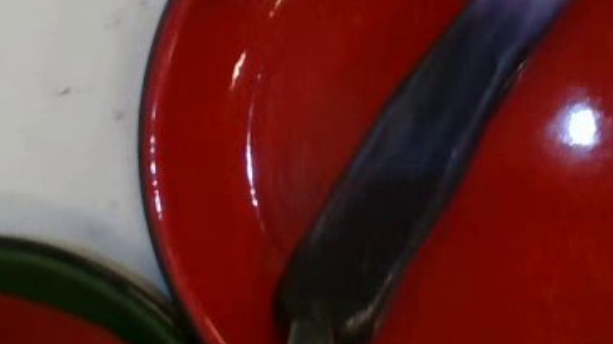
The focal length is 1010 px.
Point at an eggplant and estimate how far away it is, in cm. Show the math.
Position in the image: (401, 179)
Edge pixels: (417, 67), (494, 114)
Span in pixels = √((494 - 417)² + (114 - 67)²) = 90 px
Physical span ≈ 3.2 cm
Depth = focal length × physical span / span in pixels = 1010 × 3.2 / 90 = 35.9 cm
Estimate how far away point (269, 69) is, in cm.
39.2
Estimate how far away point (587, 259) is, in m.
0.374
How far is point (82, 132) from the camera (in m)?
0.405
